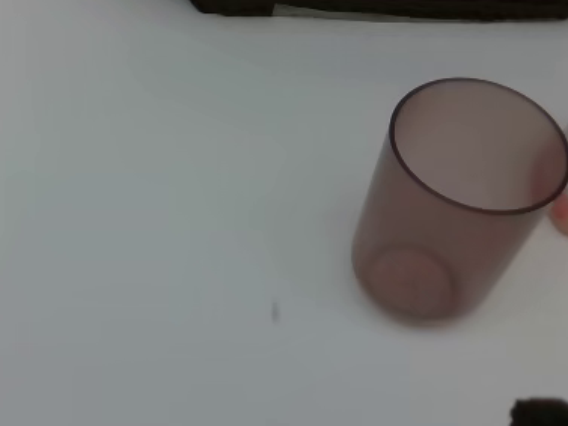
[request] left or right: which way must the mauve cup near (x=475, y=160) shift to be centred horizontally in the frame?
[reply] Left
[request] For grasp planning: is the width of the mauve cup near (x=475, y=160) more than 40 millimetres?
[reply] Yes
